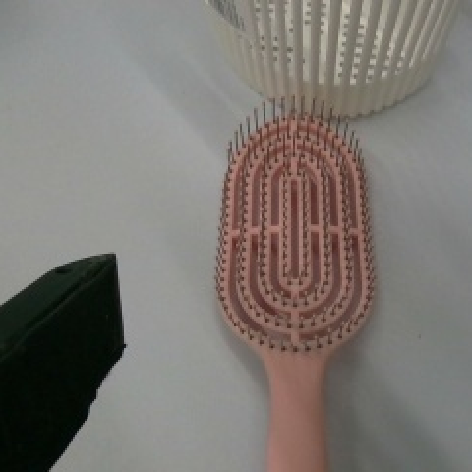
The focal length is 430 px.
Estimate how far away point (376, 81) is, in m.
0.211
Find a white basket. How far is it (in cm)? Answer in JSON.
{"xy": [343, 54], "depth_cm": 19.5}
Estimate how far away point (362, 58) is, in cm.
19.5
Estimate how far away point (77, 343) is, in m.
0.073
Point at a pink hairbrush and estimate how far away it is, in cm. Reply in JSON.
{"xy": [294, 250], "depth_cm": 19.8}
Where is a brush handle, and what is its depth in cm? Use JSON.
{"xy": [297, 447], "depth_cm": 15.3}
